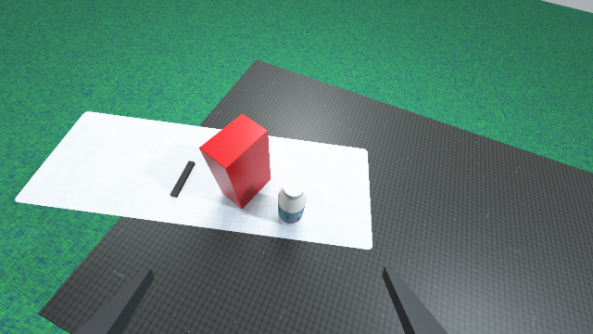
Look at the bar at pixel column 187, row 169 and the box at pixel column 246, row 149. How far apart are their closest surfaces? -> around 78 millimeters
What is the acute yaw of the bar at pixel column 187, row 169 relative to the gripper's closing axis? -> around 77 degrees
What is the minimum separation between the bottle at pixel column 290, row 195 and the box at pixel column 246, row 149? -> around 52 millimeters
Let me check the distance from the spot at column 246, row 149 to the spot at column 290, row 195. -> around 87 millimeters
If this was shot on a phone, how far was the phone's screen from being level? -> around 31 degrees
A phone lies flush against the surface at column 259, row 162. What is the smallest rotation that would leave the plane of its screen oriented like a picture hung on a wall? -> around 0 degrees
